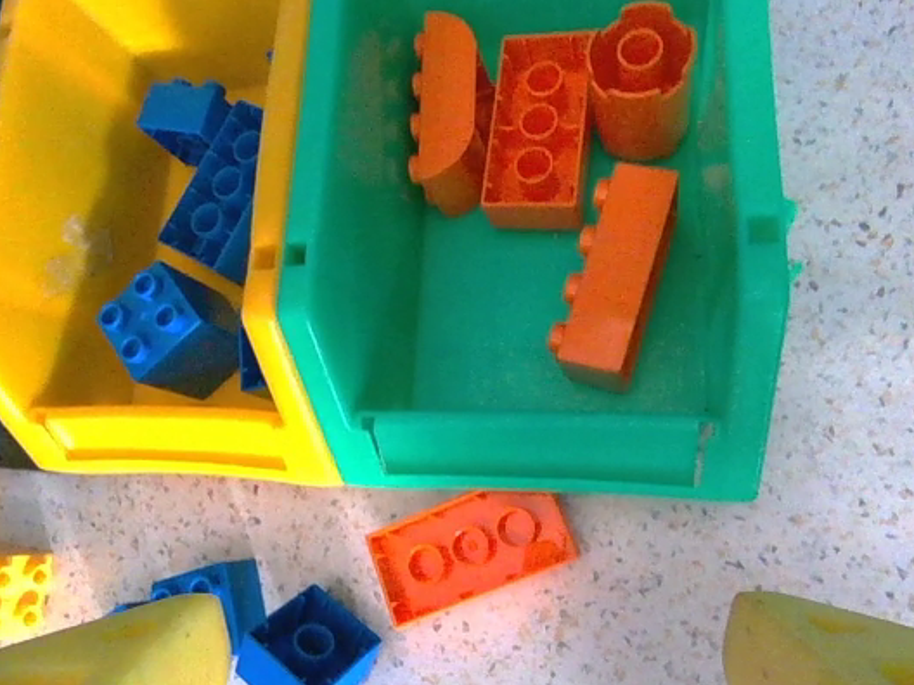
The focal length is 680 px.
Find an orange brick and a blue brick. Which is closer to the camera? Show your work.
Orange brick: pixel (625, 248), depth ≈ 19.8 cm
Blue brick: pixel (314, 651), depth ≈ 21.9 cm
Depths: 19.8 < 21.9
Closer: orange brick
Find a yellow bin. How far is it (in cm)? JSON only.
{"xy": [68, 198], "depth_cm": 24.3}
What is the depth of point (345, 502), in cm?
24.4
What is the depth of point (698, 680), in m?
0.201
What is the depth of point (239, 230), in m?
0.247
